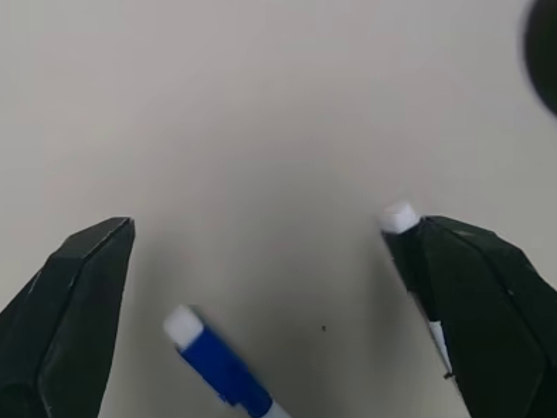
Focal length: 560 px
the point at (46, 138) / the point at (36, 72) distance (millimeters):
19
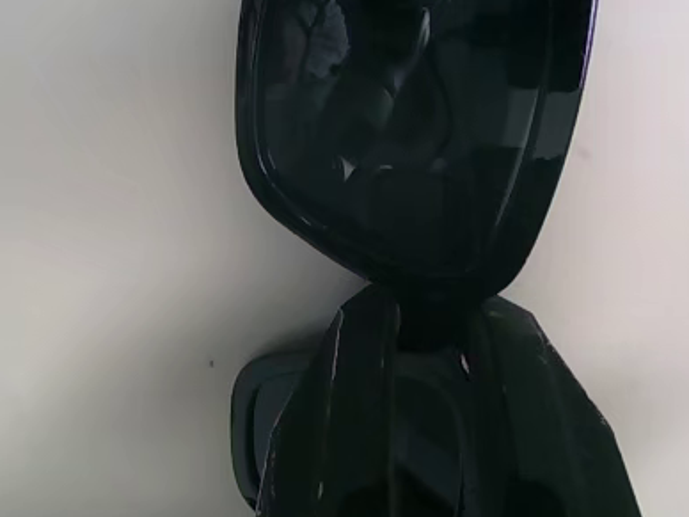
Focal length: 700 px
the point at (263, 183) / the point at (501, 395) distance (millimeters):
50
